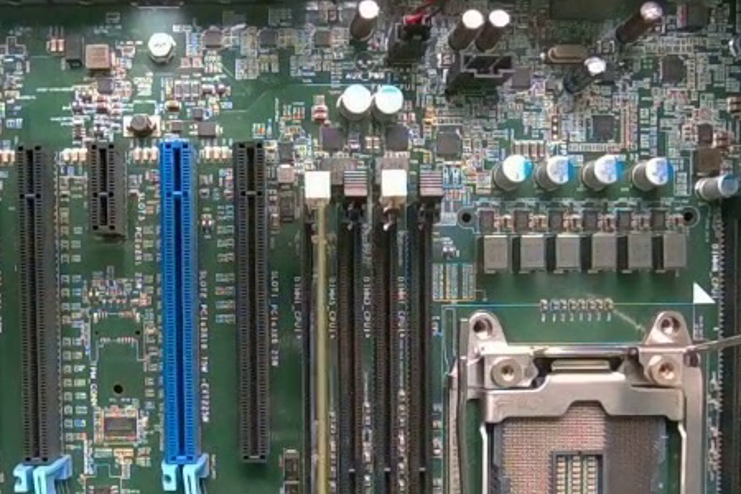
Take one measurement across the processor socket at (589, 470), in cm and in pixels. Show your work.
Real size ≈ 6.7 cm
Opposite edges: (481, 474), (703, 466)
Size in pixels = √((703 − 481)² + (474 − 466)²) = 222 px
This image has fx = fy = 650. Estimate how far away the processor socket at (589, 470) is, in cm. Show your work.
Distance from the camera = focal length × real size / size in pixels = 650 × 6.7 / 222 = 19.6 cm
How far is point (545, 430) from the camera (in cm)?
19.1
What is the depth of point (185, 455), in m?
0.184
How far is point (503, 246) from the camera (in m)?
0.186
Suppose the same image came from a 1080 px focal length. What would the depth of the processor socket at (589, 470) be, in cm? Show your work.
Distance from the camera = focal length × real size / size in pixels = 1080 × 6.7 / 222 = 32.6 cm
